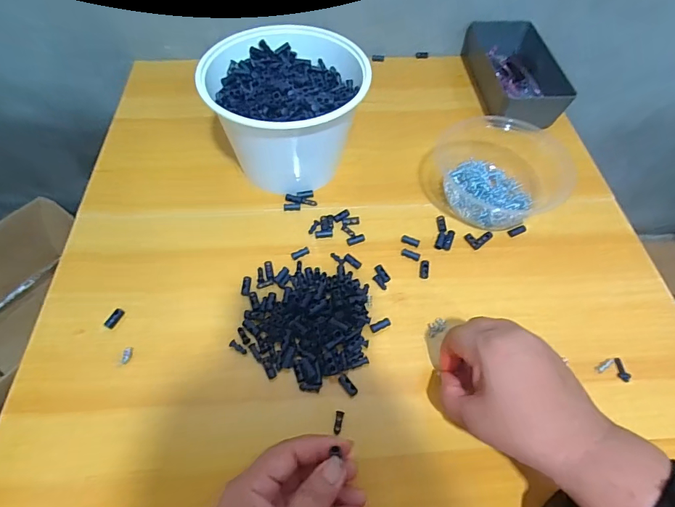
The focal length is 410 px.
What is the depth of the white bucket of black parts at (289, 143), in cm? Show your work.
Edge pixels: (194, 80), (372, 80)
True size ≈ 19.4 cm
Apparent size = 372 - 194 = 178 px
Depth = focal length * true size / apparent size = 410 * 19.4 / 178 = 44.7 cm
